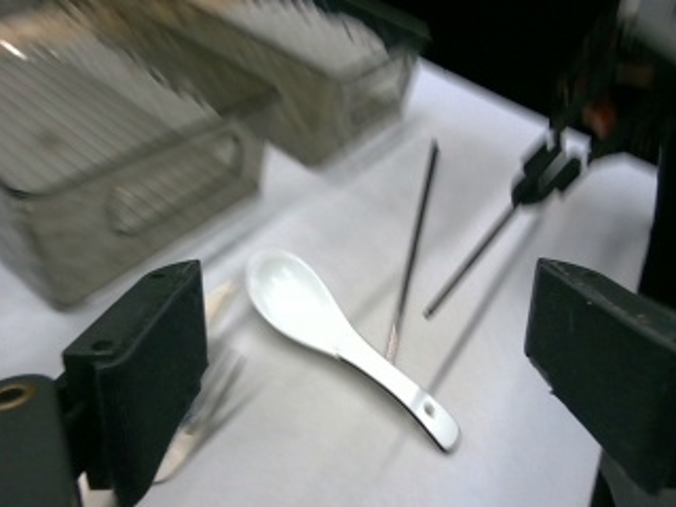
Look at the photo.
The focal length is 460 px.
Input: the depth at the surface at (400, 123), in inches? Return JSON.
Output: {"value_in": 17.1}
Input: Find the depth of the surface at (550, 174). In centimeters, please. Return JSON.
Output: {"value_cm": 26.4}
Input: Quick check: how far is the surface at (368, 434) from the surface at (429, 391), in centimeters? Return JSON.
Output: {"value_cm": 4.3}
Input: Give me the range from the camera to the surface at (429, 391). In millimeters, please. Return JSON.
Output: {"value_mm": 240}
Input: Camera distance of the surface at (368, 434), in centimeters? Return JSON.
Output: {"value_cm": 21.7}
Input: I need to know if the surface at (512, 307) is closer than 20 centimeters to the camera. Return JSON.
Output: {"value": false}
